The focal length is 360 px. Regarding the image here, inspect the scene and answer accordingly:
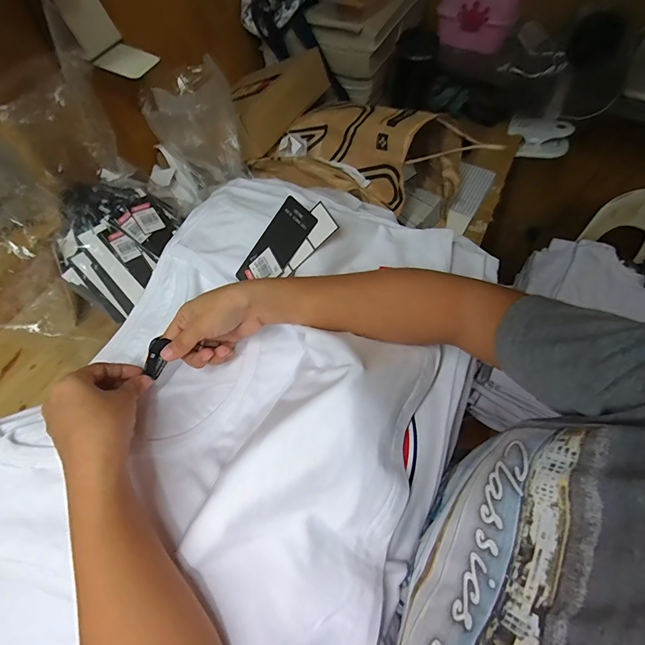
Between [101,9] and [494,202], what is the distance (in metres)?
0.675

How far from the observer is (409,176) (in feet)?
2.185

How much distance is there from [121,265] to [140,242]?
4.2 cm

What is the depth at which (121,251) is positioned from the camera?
0.503 m

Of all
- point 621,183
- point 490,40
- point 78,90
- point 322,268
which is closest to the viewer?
point 322,268

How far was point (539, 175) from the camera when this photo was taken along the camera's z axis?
0.959 metres

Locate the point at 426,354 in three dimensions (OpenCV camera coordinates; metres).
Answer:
(0.105, 0.033, 0.361)

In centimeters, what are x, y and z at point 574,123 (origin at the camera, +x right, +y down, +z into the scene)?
(54.6, -43.0, 77.2)

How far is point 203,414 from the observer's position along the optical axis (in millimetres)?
346

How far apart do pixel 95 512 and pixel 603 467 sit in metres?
0.300

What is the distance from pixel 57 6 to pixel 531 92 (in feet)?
2.692

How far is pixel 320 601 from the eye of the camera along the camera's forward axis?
0.863 ft

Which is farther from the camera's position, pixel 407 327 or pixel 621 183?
pixel 621 183

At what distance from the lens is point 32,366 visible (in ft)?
1.686

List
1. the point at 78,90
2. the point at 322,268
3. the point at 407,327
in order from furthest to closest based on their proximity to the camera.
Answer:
the point at 78,90 > the point at 322,268 > the point at 407,327

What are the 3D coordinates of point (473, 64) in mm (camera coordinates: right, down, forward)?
(334, -569, 788)

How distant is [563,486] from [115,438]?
0.948 ft

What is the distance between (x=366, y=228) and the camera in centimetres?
37.8

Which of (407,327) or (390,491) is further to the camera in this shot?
(407,327)

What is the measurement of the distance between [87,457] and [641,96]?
110.4cm

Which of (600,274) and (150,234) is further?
(600,274)

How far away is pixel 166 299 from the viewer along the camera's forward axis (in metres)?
0.404

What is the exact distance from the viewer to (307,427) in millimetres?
278
